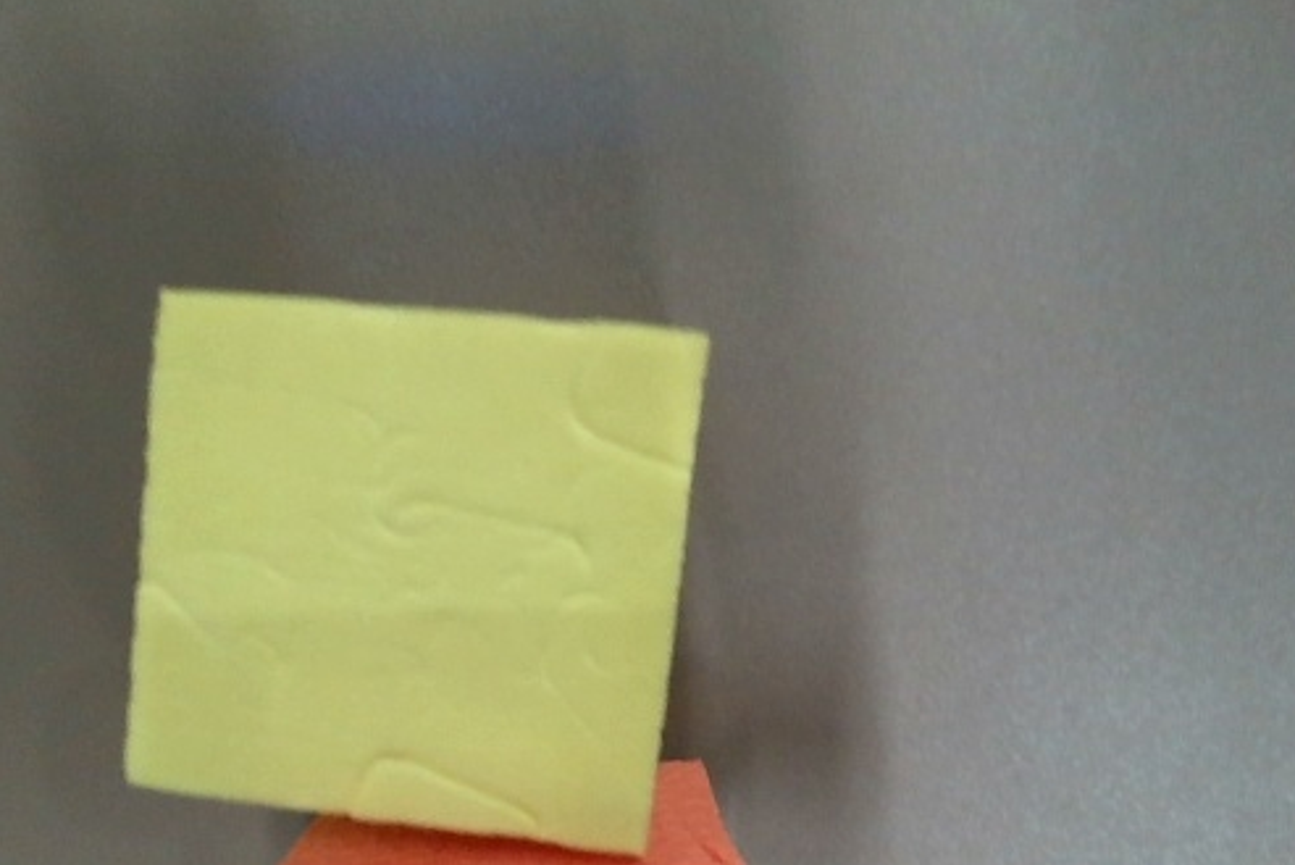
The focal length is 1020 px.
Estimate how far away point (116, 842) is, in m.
0.198
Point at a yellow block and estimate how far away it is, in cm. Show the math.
Pixel: (416, 514)
Endpoints: (141, 532), (676, 594)
Size in pixels = sqrt((676 - 141)^2 + (594 - 532)^2) = 539 px
True size ≈ 6.2 cm
Distance = focal length * true size / size in pixels = 1020 * 6.2 / 539 = 11.7 cm
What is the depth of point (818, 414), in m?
0.165
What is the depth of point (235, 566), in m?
0.116
